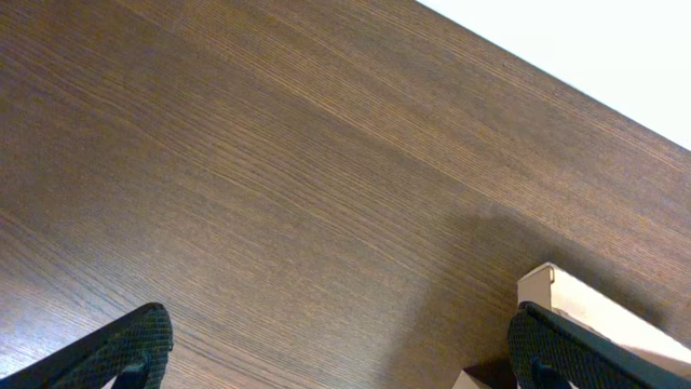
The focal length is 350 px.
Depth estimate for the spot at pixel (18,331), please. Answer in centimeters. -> 32.6 centimeters.
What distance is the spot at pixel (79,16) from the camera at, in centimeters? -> 34.2 centimeters.
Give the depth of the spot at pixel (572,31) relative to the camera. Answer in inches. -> 14.9 inches.
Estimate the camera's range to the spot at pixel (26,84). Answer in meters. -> 0.335 meters.
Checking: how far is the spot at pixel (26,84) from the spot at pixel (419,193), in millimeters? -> 399 millimeters.
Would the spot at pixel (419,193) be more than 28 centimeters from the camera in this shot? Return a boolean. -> True
